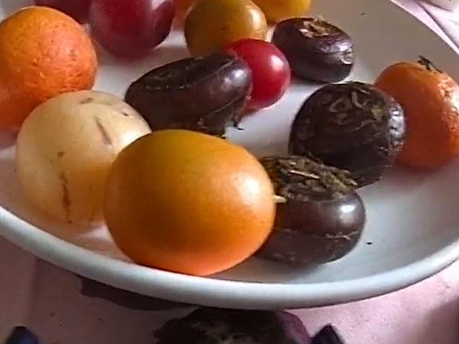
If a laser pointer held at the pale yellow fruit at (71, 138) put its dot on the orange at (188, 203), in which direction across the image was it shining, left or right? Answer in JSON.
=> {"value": "right"}
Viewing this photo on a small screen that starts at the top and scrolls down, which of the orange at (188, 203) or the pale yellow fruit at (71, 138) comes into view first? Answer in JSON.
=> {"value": "the pale yellow fruit"}
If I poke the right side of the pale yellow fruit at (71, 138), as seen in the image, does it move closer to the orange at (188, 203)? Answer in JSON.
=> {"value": "no"}
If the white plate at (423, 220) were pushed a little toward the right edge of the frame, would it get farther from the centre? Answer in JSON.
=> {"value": "yes"}
